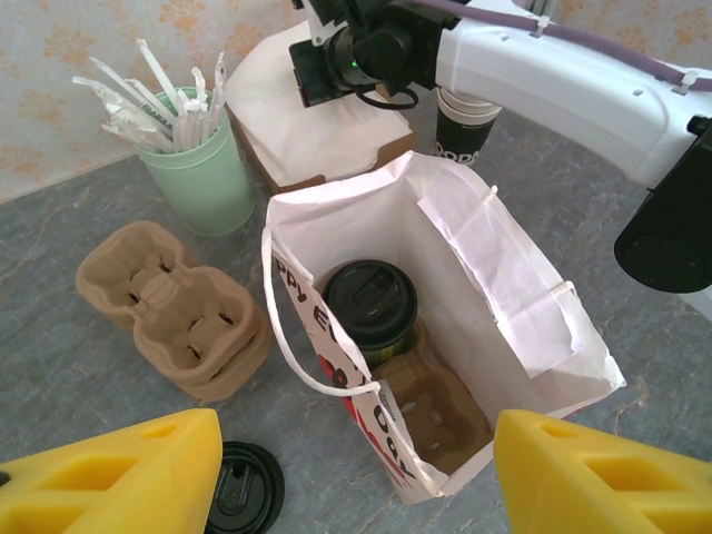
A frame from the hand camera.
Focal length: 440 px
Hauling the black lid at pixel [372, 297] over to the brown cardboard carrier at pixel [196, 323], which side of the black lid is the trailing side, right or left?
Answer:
right
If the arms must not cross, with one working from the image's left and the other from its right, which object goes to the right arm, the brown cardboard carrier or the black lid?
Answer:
the black lid
